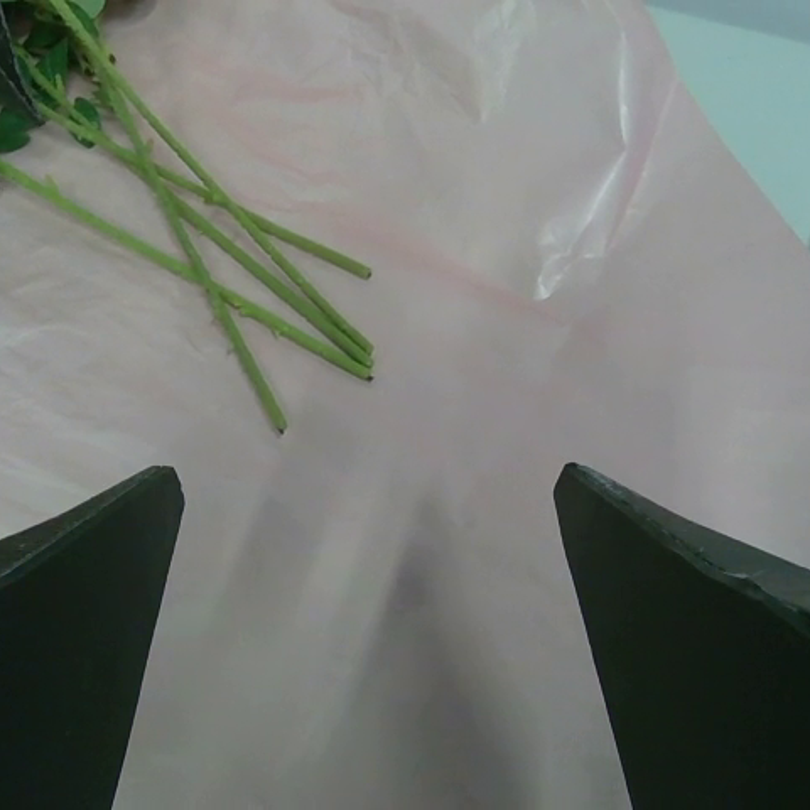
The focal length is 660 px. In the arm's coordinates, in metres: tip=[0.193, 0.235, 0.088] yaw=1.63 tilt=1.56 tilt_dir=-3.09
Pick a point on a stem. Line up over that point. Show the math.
Stem: at (95, 49)
Where the gripper would land: (352, 614)
Error right in the image ≈ -0.149 m
Error up in the image ≈ 0.306 m
Image right, in the arm's axes = (cos(yaw), sin(yaw)) = (cos(1.63), sin(1.63)) = (-0.059, 0.998)
Image up, in the arm's axes = (-sin(yaw), cos(yaw)) = (-0.998, -0.059)
Move = error right × image right + error up × image up = -0.149 × (-0.059, 0.998) + 0.306 × (-0.998, -0.059) = (-0.297, -0.167) m
Goal = tip + move = (0.193, 0.235) + (-0.297, -0.167) = (-0.104, 0.068) m
Distance to move = √((-0.297)² + (-0.167)²) = 0.341 m
Lined up already (within 0.02 m)? 0.341 ≥ 0.02, so no
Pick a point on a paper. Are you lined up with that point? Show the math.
Paper: at (589, 294)
Where the gripper would land: (352, 614)
Error right in the image ≈ 0.107 m
Error up in the image ≈ 0.151 m
Image right, in the arm's axes = (cos(yaw), sin(yaw)) = (cos(1.63), sin(1.63)) = (-0.059, 0.998)
Image up, in the arm's axes = (-sin(yaw), cos(yaw)) = (-0.998, -0.059)
Move = error right × image right + error up × image up = 0.107 × (-0.059, 0.998) + 0.151 × (-0.998, -0.059) = (-0.157, 0.098) m
Goal = tip + move = (0.193, 0.235) + (-0.157, 0.098) = (0.036, 0.333) m
Distance to move = √((-0.157)² + 0.098²) = 0.185 m
Lined up (within 0.02 m)? 0.185 ≥ 0.02, so no
